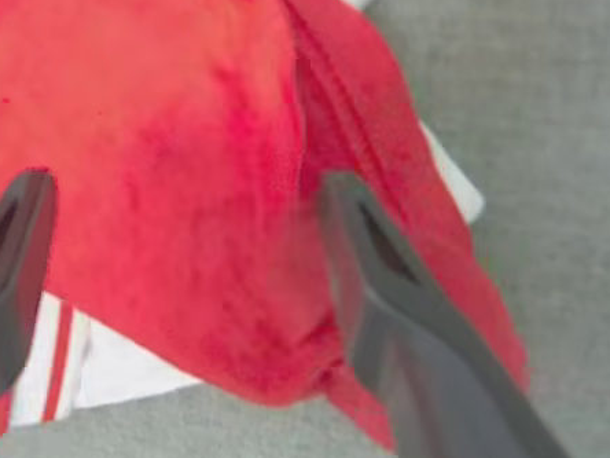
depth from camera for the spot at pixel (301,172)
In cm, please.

Roughly 14.8 cm.

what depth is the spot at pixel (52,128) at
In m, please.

Roughly 0.157 m.

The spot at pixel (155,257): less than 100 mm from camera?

No.

